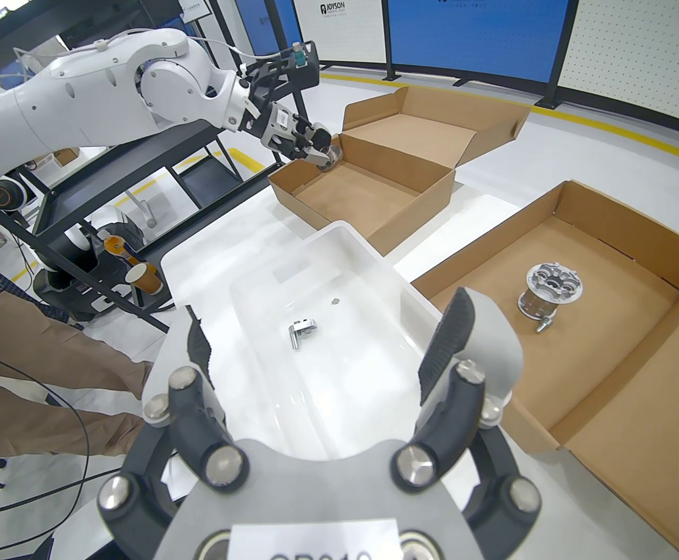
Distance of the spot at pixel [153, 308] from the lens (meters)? 0.891m
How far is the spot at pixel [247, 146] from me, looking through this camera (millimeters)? 2390mm
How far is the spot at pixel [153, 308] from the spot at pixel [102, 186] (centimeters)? 42.1cm
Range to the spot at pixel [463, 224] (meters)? 0.442m
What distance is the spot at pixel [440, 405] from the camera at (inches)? 2.8in
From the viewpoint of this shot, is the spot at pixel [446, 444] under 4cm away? no
